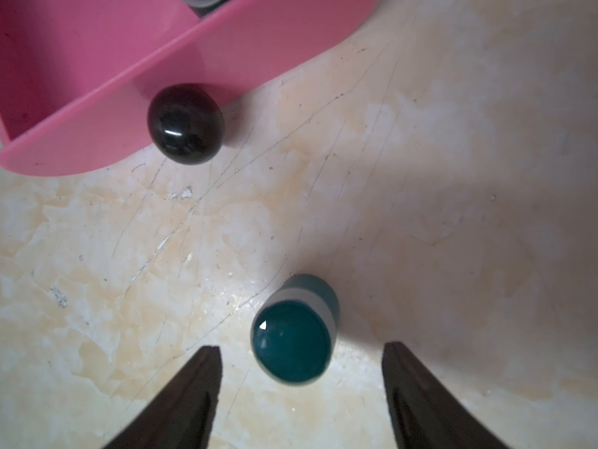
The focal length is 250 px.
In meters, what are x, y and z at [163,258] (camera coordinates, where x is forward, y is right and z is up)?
(0.149, -0.080, -0.018)

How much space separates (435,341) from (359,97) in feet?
0.370

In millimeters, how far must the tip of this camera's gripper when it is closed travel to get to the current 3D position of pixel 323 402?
55

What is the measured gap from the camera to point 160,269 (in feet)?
0.490

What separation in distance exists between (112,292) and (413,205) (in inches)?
7.19

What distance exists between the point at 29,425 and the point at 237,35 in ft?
0.920

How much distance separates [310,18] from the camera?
0.094 metres

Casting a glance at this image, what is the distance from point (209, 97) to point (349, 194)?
7.5 cm

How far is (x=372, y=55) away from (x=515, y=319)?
0.419 ft

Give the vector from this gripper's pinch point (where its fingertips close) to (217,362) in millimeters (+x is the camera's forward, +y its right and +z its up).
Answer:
(1, -32, 0)

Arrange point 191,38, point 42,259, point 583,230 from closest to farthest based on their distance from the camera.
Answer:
point 191,38 → point 583,230 → point 42,259

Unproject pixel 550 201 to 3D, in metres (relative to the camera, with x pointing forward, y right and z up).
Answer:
(0.105, 0.105, 0.009)

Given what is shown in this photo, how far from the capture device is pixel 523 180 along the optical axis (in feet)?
0.350

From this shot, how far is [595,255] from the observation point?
0.103 metres

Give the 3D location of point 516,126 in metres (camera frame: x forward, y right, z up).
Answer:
(0.106, 0.092, 0.039)

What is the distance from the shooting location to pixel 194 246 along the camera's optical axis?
143 millimetres

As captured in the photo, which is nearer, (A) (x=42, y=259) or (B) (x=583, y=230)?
(B) (x=583, y=230)

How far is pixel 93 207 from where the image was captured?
15.7 cm

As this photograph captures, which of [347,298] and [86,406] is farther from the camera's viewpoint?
[86,406]

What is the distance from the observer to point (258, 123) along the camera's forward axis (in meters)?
0.129

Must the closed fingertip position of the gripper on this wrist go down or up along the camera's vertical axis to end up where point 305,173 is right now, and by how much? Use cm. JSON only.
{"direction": "up", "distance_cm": 7.3}

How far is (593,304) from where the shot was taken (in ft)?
0.343

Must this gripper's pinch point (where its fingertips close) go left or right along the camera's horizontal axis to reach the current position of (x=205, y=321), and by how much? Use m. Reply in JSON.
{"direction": "left", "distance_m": 0.055}

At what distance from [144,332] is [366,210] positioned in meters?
0.149

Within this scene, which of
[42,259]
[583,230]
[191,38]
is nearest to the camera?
[191,38]

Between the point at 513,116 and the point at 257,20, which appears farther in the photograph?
the point at 513,116

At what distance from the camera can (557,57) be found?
0.101 metres
